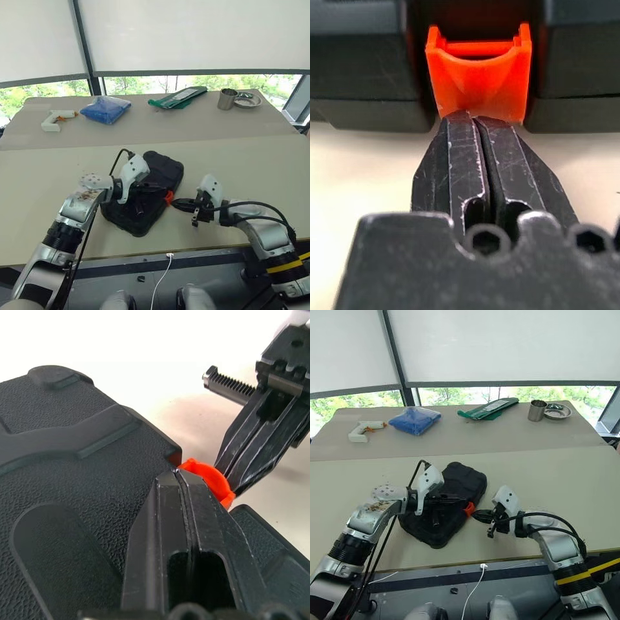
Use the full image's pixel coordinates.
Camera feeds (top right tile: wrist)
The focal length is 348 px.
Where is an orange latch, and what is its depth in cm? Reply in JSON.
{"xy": [478, 76], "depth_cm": 8.6}
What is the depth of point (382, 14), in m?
0.089
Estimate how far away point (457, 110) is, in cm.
9.2
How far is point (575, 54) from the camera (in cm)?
8.8
